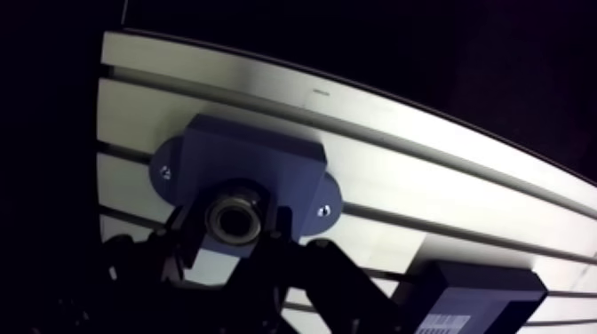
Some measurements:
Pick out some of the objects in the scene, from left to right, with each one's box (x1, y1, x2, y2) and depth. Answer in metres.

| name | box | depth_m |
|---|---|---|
| white slatted panel | [98, 34, 597, 334] | 0.185 |
| blue mounting bracket | [149, 115, 343, 257] | 0.169 |

